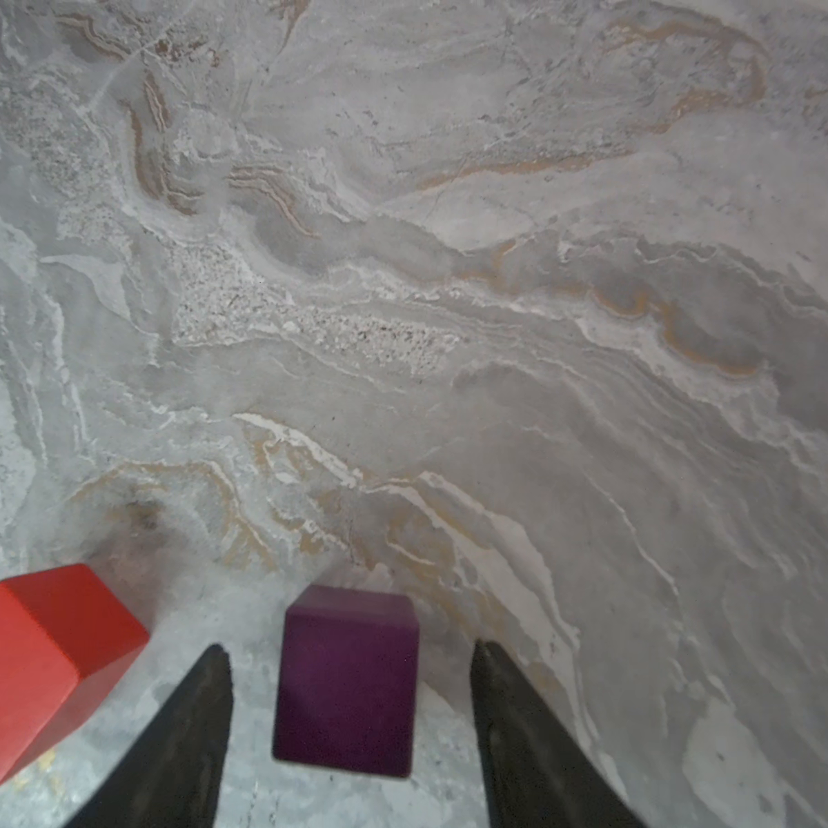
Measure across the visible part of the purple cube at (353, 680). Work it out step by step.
Actual span ≈ 2.6 cm
Edge pixels: (280, 673), (416, 687)
Apparent span = √((416 - 280)² + (687 - 673)²) = 137 px
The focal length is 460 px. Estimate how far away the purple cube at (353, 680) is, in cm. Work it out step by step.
Depth = focal length · actual span / apparent span = 460 · 2.6 / 137 = 8.7 cm
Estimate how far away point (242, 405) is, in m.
0.138
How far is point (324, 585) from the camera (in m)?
0.124
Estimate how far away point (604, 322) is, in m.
0.133
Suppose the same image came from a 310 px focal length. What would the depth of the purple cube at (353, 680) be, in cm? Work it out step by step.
Depth = focal length · actual span / apparent span = 310 · 2.6 / 137 = 5.9 cm
